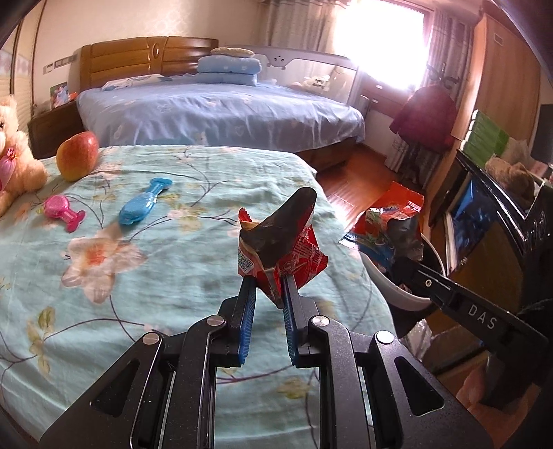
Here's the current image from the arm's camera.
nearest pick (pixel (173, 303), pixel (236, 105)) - pixel (173, 303)
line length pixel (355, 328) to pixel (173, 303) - 16.1 centimeters
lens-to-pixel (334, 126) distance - 110.8 centimeters
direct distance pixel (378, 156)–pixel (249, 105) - 217.4 centimeters
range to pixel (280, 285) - 11.0 centimeters
